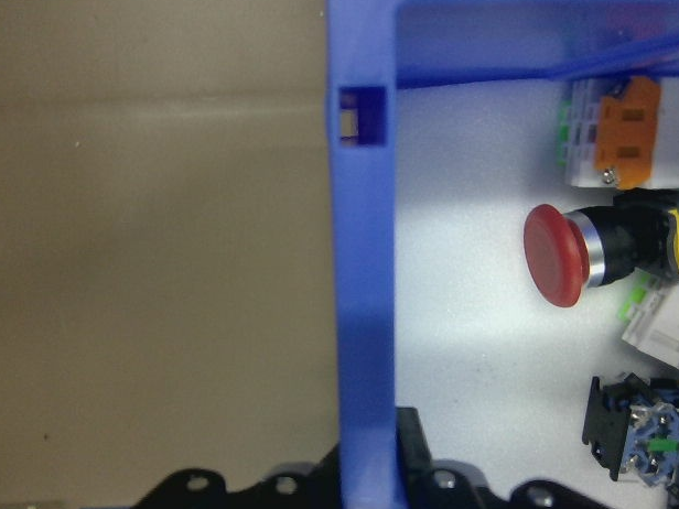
the point at <402, 428> depth value	5.6in
the point at <456, 96> depth value	9.3in
the point at <159, 329> depth value	10.7in
